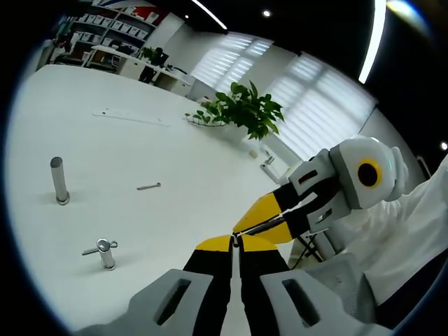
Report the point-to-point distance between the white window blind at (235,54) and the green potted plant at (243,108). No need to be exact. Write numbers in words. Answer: Three thousand one hundred forty-eight millimetres
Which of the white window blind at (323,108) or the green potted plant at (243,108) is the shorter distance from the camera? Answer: The green potted plant
